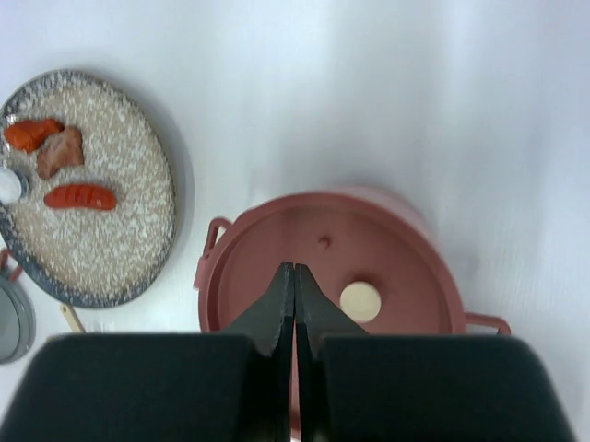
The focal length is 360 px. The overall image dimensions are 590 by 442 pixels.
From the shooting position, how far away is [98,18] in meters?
0.389

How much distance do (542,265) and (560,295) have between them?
2.9 centimetres

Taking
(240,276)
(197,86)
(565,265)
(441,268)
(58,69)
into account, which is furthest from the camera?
(58,69)

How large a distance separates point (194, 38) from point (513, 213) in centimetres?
34.3

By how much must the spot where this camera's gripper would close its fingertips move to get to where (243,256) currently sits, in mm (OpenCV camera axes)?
(-29, -2, 56)

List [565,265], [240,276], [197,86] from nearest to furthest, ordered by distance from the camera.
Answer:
[240,276], [565,265], [197,86]

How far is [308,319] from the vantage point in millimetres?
87

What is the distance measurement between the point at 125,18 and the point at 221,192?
0.698 ft

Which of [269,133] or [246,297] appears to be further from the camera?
[269,133]

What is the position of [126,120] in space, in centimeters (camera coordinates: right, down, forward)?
(-18.6, -11.4, 38.8)

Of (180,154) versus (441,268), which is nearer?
(441,268)

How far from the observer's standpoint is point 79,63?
1.328 feet

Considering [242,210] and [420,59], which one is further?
[242,210]

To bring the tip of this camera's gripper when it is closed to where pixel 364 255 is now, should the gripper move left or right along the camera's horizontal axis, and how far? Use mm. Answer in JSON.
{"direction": "right", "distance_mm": 35}

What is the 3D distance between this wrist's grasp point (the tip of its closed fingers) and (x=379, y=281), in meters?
0.056

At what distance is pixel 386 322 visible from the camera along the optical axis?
0.613 feet

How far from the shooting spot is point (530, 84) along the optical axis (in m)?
0.286

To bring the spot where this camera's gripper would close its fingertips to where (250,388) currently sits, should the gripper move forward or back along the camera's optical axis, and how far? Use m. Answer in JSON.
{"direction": "back", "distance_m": 0.107}

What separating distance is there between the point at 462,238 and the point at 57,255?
1.535 ft

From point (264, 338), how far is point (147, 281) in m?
0.364

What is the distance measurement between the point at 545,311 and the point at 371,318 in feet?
0.706

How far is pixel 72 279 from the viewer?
0.447m

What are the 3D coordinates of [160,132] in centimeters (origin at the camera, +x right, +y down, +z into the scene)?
(-14.9, -10.0, 38.9)

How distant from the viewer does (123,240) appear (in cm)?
41.6

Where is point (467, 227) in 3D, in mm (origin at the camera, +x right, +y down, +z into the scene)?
(149, 3, 316)

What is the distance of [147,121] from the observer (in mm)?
366

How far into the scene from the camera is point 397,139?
12.65 inches
